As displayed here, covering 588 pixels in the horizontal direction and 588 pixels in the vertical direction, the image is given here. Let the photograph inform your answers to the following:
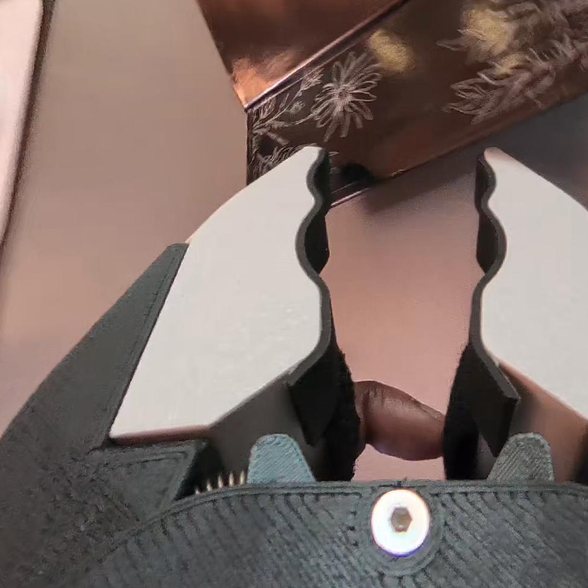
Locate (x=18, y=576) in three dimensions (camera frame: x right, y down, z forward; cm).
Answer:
(-2.6, 2.7, 6.4)

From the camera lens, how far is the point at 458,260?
6.03 inches

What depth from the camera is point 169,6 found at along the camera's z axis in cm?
28.3

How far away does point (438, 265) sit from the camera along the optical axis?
0.159m

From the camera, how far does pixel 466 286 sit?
5.99 inches

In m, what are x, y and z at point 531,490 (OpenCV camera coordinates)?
(0.026, 0.021, 0.053)

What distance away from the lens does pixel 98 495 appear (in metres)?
0.068

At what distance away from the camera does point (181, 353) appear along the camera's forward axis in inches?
3.18

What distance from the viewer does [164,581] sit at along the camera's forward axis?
5.6 cm

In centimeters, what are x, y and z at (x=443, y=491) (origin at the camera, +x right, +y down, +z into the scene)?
(1.7, 2.1, 5.5)

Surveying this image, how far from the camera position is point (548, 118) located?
0.416ft

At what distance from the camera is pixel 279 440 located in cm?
6.7
